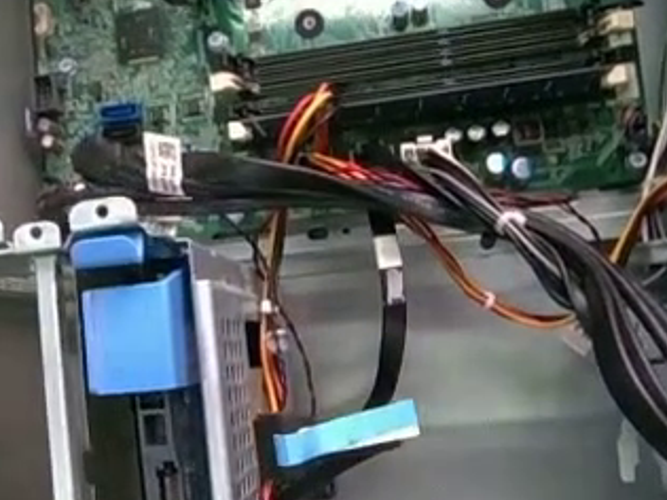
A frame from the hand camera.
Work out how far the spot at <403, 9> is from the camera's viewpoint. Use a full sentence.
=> Seen from the camera, the spot at <403, 9> lies at a depth of 13.4 in.
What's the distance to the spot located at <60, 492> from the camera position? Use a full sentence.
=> The spot located at <60, 492> sits 7.9 in from the camera.
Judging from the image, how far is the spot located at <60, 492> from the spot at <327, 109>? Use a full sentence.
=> The distance separating the spot located at <60, 492> and the spot at <327, 109> is roughly 5.9 in.
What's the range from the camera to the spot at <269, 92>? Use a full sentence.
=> Seen from the camera, the spot at <269, 92> lies at a depth of 13.4 in.
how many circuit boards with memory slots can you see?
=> just one
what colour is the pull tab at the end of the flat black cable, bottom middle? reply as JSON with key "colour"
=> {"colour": "light blue"}
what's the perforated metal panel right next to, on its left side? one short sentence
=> The perforated metal panel is just right of a blue plastic latch piece on the drive cage.
